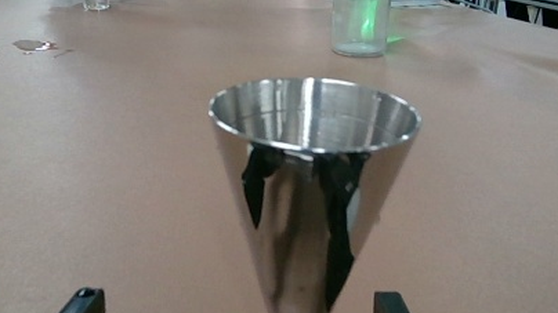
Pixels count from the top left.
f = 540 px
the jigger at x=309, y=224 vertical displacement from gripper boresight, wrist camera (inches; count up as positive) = 1.7
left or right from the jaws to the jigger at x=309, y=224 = right
